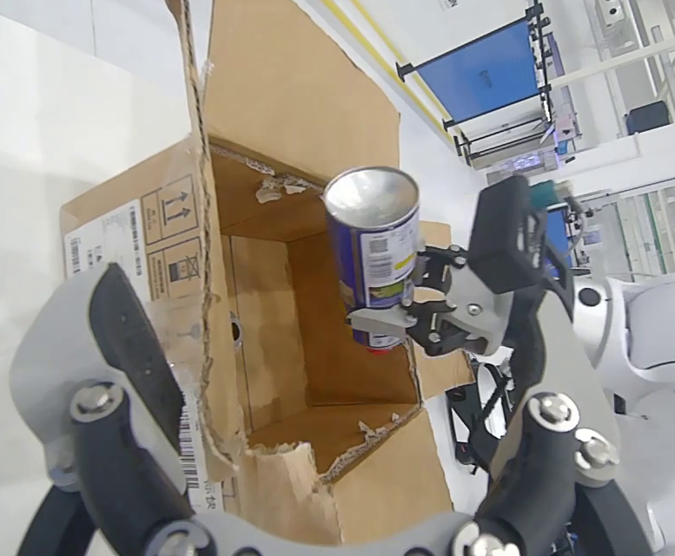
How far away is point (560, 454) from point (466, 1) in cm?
339.2

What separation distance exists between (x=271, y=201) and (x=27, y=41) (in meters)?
0.237

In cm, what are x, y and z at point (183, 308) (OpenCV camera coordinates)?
(-9.1, 1.8, 24.5)

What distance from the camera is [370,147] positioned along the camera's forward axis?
0.428 m

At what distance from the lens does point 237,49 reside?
0.256m

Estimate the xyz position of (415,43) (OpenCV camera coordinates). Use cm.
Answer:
(60.9, -183.1, 320.3)

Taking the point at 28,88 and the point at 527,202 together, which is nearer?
the point at 527,202

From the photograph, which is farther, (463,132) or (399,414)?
(463,132)

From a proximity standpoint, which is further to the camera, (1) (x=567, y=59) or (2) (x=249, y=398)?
(1) (x=567, y=59)

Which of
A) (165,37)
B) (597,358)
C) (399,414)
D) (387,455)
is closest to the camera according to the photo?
(597,358)

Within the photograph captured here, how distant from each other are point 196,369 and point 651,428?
31.5 centimetres

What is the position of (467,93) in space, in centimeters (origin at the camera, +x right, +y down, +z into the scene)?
(126.2, -179.4, 399.9)

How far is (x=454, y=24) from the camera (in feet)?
9.840

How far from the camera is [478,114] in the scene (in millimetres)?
4467

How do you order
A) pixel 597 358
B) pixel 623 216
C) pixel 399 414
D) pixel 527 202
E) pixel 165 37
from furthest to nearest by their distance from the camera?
1. pixel 623 216
2. pixel 165 37
3. pixel 399 414
4. pixel 597 358
5. pixel 527 202

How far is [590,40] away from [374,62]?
3332 mm

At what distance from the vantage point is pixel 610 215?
5.853 m

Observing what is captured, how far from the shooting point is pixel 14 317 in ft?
0.925

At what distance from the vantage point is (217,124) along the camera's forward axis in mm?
247

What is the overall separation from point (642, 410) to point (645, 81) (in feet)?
20.283

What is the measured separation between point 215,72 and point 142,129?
209mm

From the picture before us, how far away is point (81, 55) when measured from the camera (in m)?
0.362

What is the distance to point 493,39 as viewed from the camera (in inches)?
125.95
